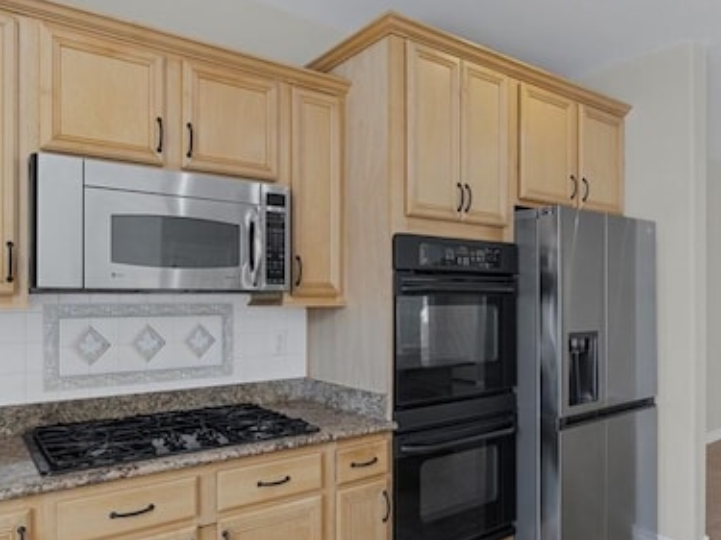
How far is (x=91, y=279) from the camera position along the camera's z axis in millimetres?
1732

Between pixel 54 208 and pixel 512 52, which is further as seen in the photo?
pixel 512 52

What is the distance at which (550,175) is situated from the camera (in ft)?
9.41

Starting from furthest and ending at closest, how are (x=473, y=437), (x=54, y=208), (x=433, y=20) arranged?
1. (x=433, y=20)
2. (x=473, y=437)
3. (x=54, y=208)

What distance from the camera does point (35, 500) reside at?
1391 mm

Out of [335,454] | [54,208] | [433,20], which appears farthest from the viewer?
[433,20]

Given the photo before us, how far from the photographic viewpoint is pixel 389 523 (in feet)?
7.03

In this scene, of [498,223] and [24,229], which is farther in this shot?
[498,223]

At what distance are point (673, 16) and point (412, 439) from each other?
2.41 m

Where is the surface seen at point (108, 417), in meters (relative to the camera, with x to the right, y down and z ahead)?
(-1.00, 0.59, 2.07)

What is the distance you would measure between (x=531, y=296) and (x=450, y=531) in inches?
43.6

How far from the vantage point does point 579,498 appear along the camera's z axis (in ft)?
8.45

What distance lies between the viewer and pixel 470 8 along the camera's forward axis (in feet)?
9.06

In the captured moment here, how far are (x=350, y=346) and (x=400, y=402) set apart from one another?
1.09 feet

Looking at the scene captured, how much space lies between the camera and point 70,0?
2163 millimetres

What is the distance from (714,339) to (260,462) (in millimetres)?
5233

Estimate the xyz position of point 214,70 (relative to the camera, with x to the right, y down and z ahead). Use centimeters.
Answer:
(-57, -76, 210)

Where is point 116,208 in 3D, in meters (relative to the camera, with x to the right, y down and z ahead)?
(-0.82, -0.20, 1.79)

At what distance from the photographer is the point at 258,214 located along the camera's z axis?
2.11m

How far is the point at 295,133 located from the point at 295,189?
9.2 inches

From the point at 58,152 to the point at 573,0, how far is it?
7.76 ft

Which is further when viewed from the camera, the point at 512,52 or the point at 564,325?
the point at 512,52

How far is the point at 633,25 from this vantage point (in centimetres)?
296
